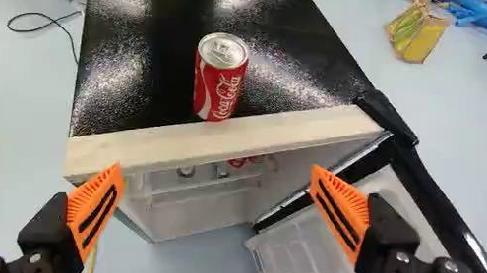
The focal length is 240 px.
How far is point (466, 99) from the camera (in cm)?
167.8
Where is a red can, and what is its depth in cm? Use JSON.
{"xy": [221, 59], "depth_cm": 24.8}
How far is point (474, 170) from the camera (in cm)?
133.9
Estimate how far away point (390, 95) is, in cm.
158.4
